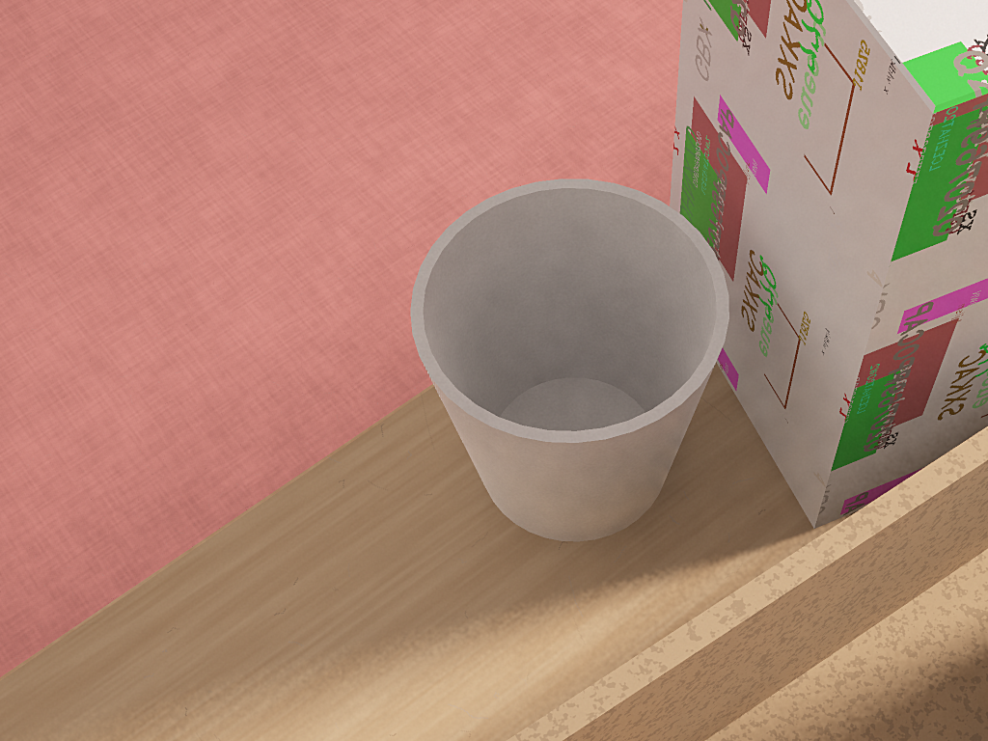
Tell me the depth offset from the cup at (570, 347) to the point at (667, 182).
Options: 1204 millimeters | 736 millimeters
1204 millimeters
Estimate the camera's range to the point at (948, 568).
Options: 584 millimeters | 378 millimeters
378 millimeters
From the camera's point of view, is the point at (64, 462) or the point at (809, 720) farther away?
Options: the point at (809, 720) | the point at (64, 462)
the point at (64, 462)
